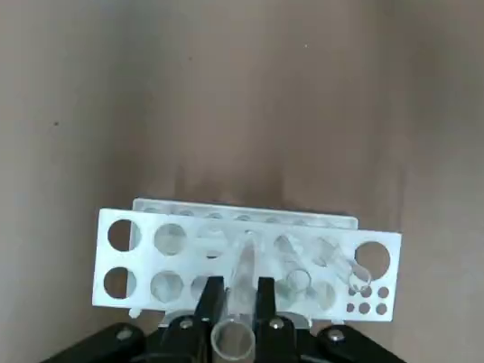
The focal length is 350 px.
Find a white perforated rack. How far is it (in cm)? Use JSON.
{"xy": [181, 247], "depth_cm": 25.1}
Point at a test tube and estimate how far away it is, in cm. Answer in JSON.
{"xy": [328, 255], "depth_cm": 25.9}
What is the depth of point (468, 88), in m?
0.367
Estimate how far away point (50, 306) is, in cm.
33.4
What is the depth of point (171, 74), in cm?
33.7
